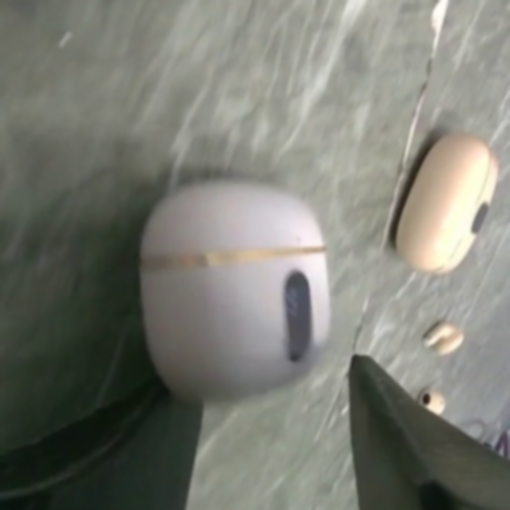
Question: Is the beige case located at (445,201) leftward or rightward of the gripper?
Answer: Right.

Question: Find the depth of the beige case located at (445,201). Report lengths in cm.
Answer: 20.5 centimetres.

